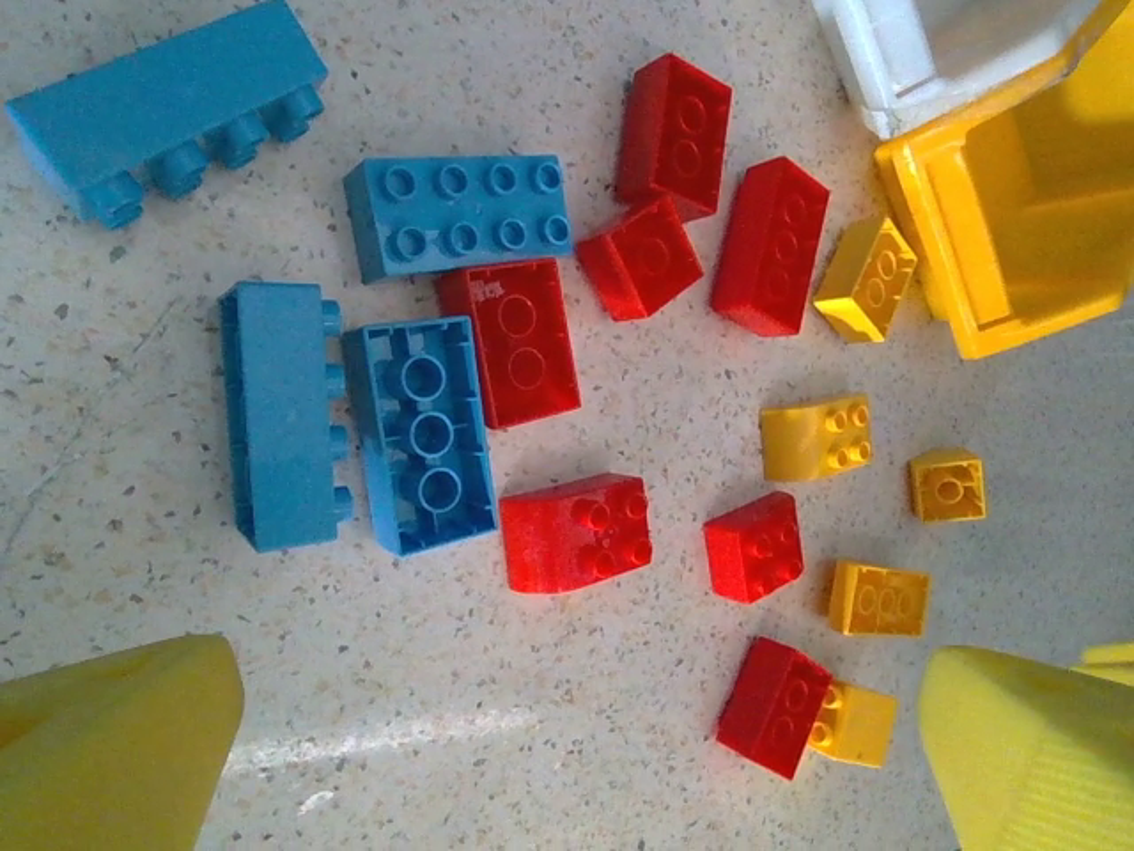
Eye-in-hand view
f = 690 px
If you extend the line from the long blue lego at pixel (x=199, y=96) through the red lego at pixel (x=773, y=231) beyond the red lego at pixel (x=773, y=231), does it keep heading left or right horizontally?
right
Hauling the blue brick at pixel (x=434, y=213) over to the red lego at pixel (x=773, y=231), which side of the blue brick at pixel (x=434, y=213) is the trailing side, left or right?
left
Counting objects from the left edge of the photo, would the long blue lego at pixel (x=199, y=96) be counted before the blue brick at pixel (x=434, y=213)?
yes
